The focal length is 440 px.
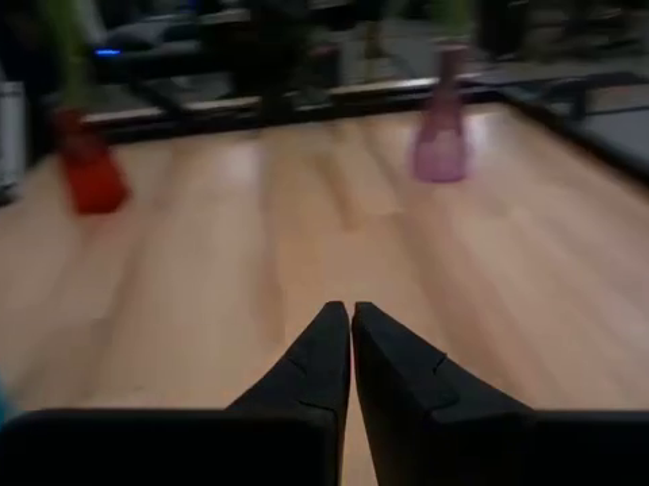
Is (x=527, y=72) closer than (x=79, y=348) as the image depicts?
No

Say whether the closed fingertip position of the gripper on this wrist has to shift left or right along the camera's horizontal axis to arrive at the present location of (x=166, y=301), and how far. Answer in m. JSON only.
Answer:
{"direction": "left", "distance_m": 0.136}

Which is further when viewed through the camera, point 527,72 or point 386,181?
point 527,72

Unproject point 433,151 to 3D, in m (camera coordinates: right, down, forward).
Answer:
(0.119, -0.100, 0.482)

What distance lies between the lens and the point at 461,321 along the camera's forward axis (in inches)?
12.46

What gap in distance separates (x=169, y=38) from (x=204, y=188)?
69.9 centimetres

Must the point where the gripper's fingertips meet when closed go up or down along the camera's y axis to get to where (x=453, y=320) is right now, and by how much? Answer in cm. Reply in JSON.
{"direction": "down", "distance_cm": 3.7}

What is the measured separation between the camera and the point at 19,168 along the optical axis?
0.582 metres

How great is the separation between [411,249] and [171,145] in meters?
0.431

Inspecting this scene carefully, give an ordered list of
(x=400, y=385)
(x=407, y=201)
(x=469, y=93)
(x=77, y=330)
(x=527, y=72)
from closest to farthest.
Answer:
(x=400, y=385), (x=77, y=330), (x=407, y=201), (x=469, y=93), (x=527, y=72)

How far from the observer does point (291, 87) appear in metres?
0.680

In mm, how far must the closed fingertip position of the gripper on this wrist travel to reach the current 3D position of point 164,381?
223

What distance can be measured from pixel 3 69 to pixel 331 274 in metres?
0.564

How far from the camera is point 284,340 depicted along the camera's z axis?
310mm

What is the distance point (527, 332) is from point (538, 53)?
4878 millimetres

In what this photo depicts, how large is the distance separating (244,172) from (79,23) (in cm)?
23.5

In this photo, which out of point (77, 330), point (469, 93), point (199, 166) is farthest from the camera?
point (469, 93)

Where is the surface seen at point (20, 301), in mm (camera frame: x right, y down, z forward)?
(-260, 50, 364)

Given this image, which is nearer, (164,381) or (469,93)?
(164,381)

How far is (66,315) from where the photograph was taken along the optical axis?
34.6cm

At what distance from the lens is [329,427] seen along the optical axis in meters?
0.036

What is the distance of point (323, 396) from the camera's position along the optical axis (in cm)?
6.1

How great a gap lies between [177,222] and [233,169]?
13.2cm

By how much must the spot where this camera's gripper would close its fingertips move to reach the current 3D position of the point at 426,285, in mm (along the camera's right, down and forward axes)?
(74, 15, 243)

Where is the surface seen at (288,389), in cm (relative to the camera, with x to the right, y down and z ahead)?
(-0.5, 2.1, 6.2)

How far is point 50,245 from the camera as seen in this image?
43.8 centimetres

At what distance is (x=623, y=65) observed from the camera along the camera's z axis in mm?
3829
